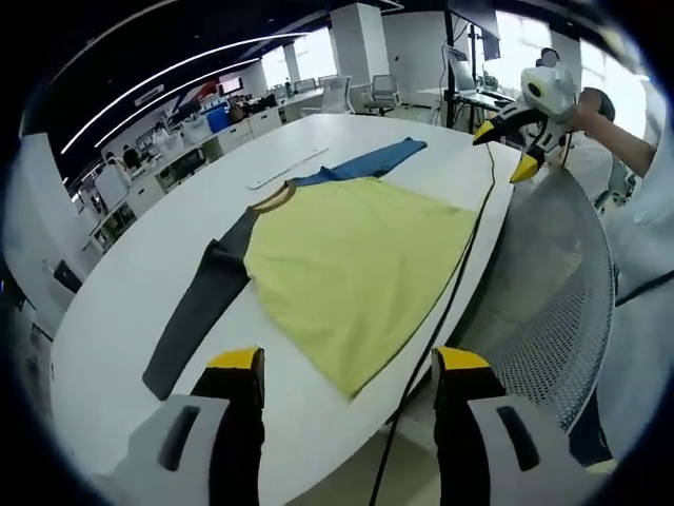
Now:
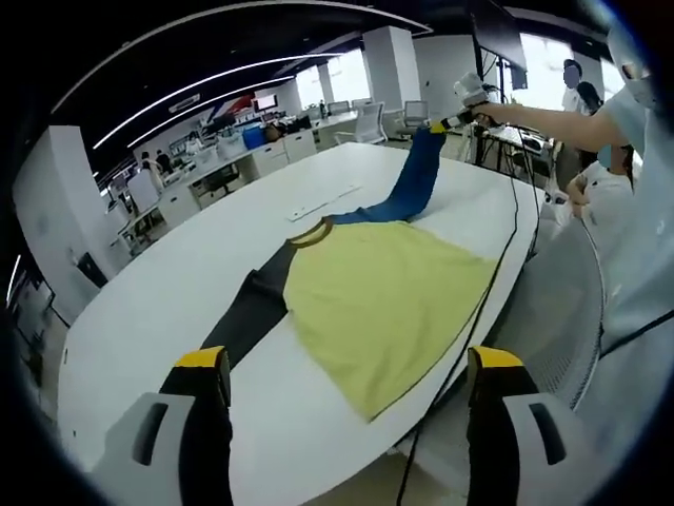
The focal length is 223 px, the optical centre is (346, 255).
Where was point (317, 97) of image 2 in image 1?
[283, 77]
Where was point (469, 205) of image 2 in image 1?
[441, 160]
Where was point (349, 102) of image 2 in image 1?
[315, 80]
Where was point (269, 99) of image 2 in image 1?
[234, 82]
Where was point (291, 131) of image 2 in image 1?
[256, 110]
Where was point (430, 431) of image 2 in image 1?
[425, 404]
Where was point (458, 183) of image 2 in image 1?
[429, 143]
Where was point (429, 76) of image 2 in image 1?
[398, 51]
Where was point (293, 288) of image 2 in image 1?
[255, 253]
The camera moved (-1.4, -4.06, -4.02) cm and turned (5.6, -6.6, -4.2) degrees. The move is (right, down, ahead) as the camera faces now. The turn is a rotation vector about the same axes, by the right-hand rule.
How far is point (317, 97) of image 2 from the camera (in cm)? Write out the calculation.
In image 1: (283, 77)
Lens distortion: too large to triangulate
Estimated depth ~ 587.1 cm
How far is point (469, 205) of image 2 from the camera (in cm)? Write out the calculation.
In image 1: (441, 160)
Lens distortion: too large to triangulate
Estimated depth ~ 56.2 cm
